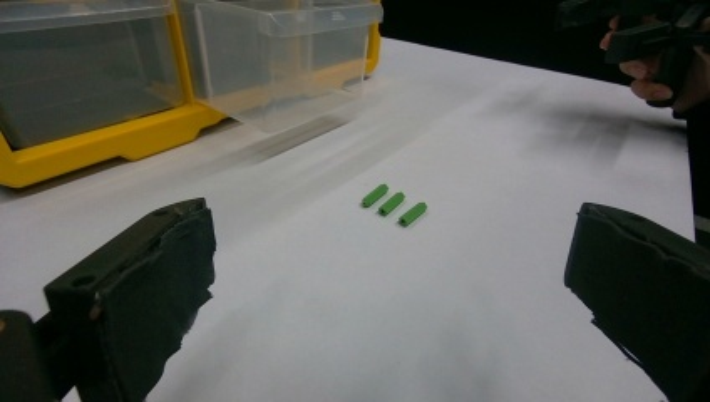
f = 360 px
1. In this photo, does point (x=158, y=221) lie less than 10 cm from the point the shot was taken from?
Yes
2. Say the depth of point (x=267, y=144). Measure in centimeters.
Approximately 30.2 cm
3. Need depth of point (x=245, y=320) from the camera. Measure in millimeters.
Approximately 162 mm
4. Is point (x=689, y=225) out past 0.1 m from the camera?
Yes
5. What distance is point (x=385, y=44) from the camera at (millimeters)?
Approximately 641 mm
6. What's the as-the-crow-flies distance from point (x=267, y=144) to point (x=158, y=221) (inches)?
Approximately 9.2 in
